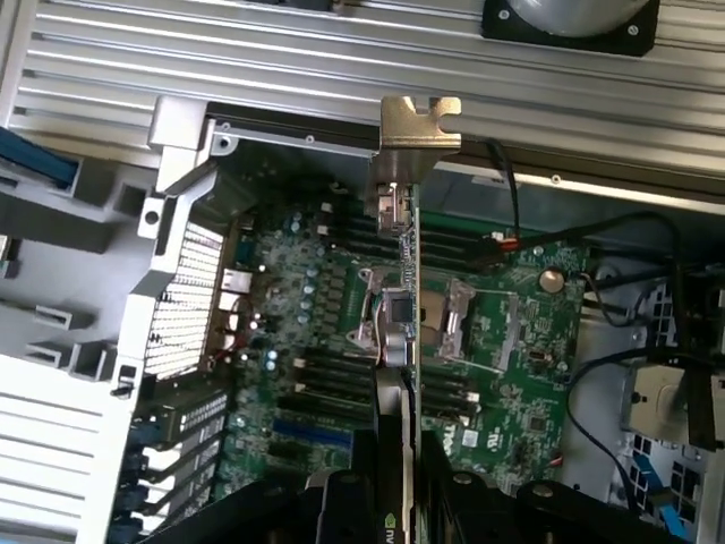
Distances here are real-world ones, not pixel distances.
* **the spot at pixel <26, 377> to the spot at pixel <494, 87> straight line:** 53.6 centimetres
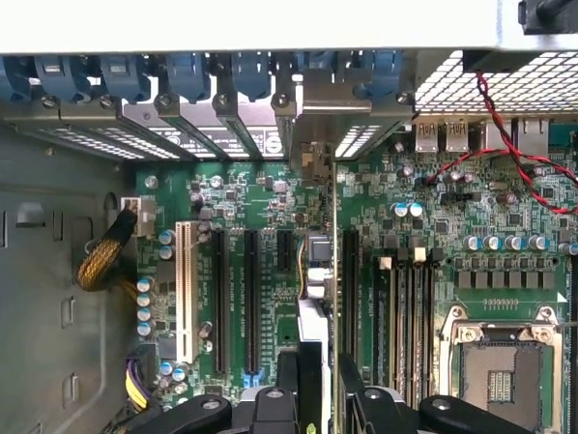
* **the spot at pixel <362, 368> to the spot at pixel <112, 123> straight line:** 19.9 centimetres
